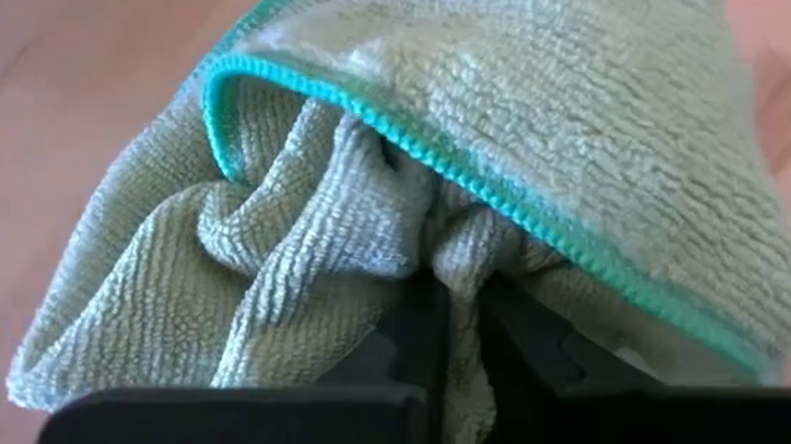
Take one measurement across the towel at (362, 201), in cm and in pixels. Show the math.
Real size: about 14.1 cm
Edges: (90, 201), (777, 201)
Size in the image = 777 - 90 = 687 px
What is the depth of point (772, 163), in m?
0.142
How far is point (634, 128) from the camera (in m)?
0.081
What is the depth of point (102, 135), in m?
0.118
